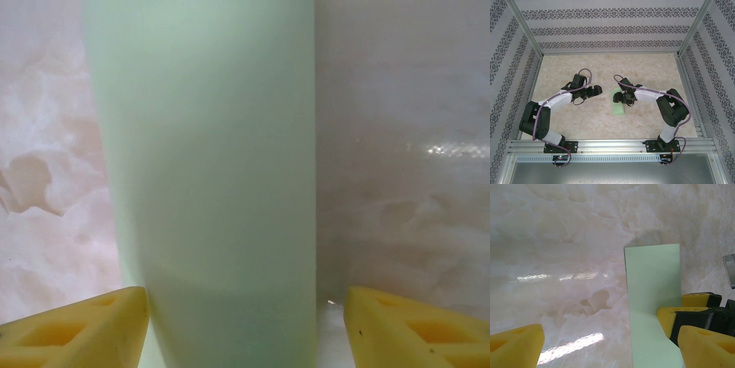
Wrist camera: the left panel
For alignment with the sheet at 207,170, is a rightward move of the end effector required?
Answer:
Nope.
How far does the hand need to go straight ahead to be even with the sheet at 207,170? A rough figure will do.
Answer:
0.01 meters along the approach axis.
